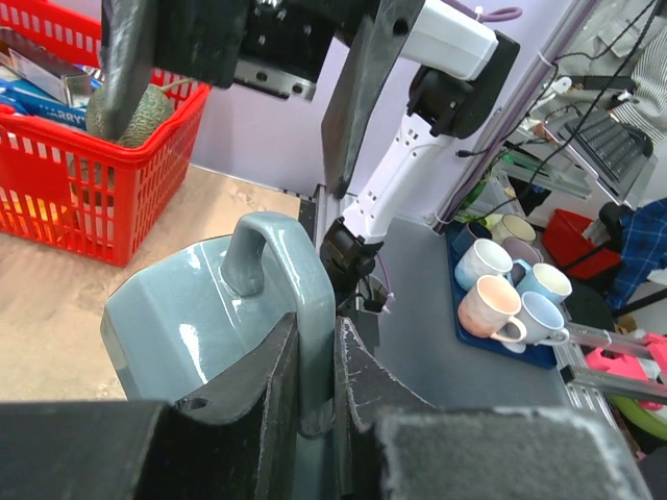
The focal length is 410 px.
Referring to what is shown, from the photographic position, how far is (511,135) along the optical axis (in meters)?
0.853

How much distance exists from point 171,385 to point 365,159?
804 millimetres

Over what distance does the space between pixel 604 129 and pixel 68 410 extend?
3.044 ft

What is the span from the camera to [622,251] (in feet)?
6.187

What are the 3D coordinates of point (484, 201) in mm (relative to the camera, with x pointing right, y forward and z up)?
(406, 1144, 146)

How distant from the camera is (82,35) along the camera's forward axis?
649 millimetres

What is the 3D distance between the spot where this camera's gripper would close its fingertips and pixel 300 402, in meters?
0.033

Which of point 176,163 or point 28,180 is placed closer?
point 28,180

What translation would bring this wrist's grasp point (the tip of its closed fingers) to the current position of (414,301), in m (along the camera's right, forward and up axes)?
(0.151, 0.638, -0.069)

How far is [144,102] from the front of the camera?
54.6 centimetres

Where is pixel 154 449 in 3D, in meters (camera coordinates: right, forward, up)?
(-0.016, 0.035, -0.017)

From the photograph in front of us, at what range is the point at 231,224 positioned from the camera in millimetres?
769

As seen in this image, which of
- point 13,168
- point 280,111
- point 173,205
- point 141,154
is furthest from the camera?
point 280,111

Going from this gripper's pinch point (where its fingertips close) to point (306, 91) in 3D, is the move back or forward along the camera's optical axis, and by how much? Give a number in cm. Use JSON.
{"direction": "forward", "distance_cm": 7.6}

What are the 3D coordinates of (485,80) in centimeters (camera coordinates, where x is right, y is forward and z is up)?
(16.6, 46.3, 19.8)

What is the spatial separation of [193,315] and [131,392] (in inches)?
1.62

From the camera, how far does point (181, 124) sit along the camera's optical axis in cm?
56.7

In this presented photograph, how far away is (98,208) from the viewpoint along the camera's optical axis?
52.7cm

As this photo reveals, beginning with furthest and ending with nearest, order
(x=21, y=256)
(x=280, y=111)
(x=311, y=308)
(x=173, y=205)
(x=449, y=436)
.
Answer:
(x=280, y=111) → (x=173, y=205) → (x=21, y=256) → (x=311, y=308) → (x=449, y=436)

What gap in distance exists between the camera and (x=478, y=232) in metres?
0.892

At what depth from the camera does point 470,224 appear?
0.894 metres

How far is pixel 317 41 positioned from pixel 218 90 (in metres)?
0.650

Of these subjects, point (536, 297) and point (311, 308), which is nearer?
point (311, 308)

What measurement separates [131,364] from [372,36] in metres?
0.164

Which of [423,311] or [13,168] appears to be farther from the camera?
[423,311]

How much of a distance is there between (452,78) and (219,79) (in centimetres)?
35.3

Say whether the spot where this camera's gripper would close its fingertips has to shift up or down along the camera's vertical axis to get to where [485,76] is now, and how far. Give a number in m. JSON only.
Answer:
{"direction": "up", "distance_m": 0.226}
